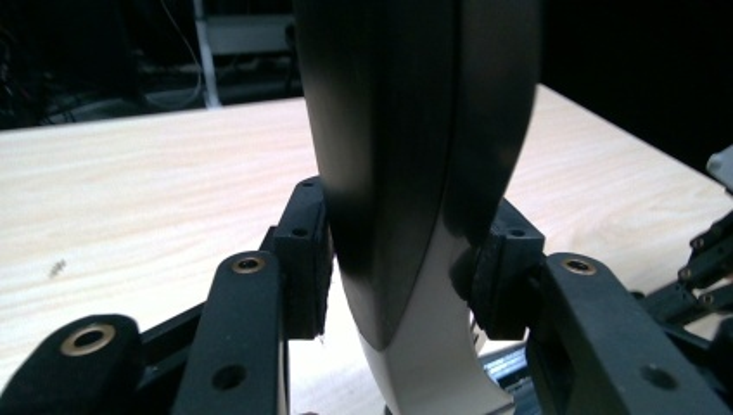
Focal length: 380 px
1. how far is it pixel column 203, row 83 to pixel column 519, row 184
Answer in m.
1.674 meters
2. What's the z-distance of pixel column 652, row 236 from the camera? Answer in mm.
377 millimeters
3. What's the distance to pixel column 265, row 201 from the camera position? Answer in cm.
35.2 centimeters
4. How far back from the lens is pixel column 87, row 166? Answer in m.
0.362 meters
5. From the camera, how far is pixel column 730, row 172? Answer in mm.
196 millimeters
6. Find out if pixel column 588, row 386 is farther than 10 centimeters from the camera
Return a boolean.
false
